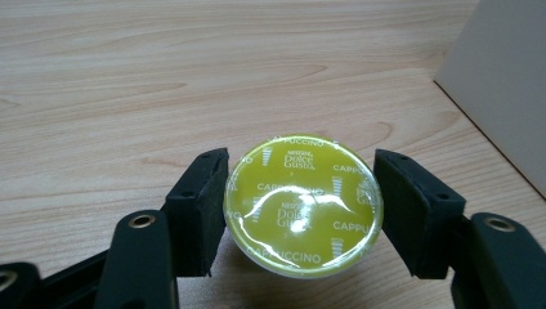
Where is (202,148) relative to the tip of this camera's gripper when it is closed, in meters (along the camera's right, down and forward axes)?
(-0.047, -0.009, 0.035)

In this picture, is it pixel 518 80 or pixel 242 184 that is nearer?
pixel 242 184

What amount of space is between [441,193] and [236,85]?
0.141 meters

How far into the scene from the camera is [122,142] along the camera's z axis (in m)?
0.147

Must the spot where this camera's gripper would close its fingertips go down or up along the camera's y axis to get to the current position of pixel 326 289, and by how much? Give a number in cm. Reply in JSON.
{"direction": "down", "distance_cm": 4.6}

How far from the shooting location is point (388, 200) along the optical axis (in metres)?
0.087

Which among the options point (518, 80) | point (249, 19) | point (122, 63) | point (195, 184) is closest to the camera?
point (195, 184)

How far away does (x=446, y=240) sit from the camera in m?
0.069

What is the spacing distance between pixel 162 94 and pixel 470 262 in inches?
6.59

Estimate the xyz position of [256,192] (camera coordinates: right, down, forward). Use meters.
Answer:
(-0.005, 0.012, 0.087)

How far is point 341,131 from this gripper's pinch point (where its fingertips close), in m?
0.062

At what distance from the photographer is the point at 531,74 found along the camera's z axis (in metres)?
0.139

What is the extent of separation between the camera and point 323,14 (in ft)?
0.824

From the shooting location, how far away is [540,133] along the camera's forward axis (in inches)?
5.46

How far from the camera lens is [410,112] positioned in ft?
0.582

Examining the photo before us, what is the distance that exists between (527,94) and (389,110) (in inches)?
2.60

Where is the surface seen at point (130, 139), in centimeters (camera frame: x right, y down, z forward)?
(-7.5, -0.8, 14.8)

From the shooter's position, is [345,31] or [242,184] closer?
[242,184]

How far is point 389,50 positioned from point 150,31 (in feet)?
0.618

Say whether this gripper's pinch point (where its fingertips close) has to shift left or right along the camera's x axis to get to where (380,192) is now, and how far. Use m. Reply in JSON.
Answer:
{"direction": "right", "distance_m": 0.023}

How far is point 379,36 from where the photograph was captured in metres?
0.235

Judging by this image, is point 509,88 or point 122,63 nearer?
point 509,88

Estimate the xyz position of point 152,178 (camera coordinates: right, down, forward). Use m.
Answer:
(-0.058, 0.012, 0.134)

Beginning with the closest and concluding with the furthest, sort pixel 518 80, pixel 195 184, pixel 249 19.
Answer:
pixel 195 184, pixel 518 80, pixel 249 19

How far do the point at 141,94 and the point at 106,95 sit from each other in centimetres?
2.0

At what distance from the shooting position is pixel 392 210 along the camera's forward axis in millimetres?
85

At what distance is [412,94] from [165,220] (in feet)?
0.596
